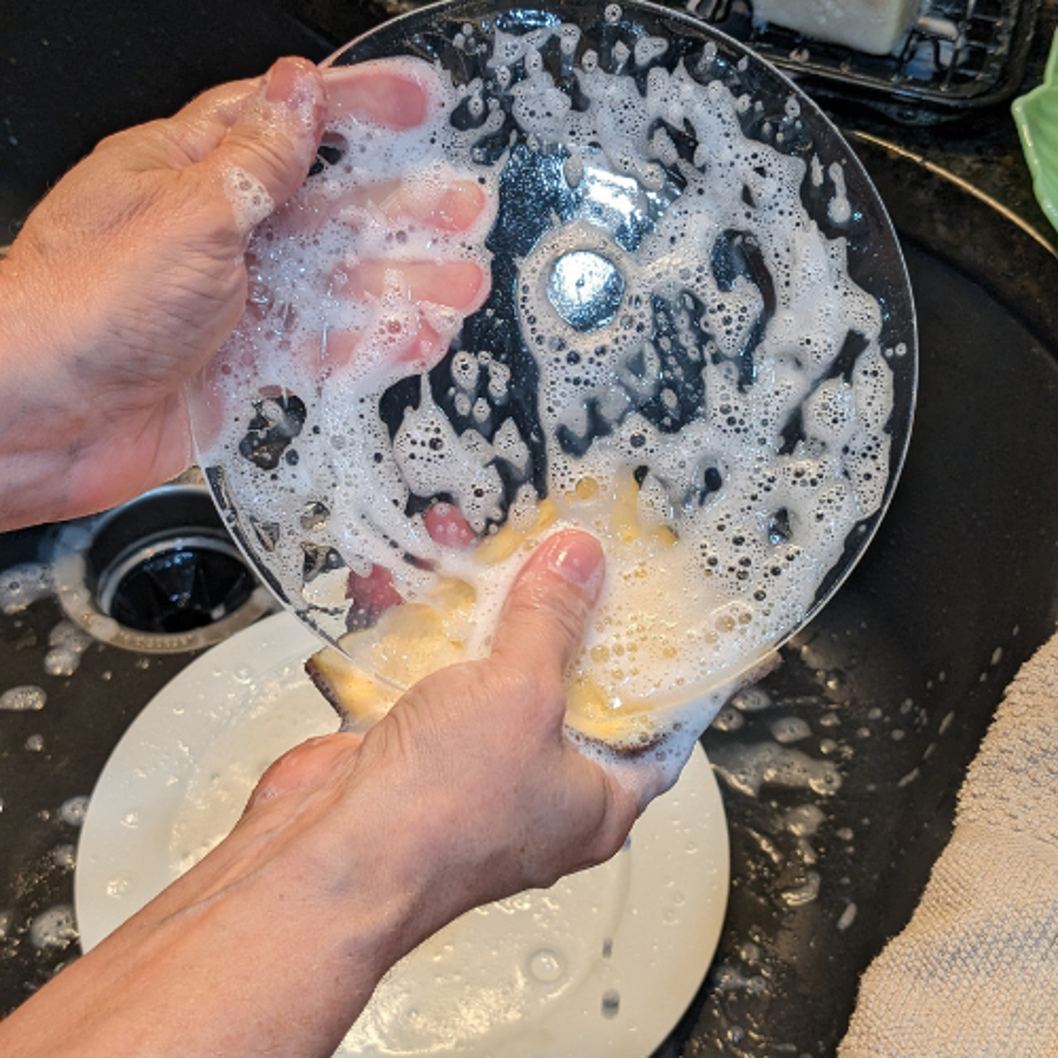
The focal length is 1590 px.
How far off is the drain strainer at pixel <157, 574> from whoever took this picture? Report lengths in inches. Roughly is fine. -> 32 in
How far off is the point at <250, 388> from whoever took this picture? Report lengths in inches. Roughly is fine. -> 24 in
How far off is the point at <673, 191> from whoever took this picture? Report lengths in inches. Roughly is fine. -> 24 in
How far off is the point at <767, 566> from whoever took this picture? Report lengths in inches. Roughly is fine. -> 24 in
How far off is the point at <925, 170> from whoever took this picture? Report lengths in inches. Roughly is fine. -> 26 in
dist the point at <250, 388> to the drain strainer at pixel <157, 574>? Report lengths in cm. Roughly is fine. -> 23 cm
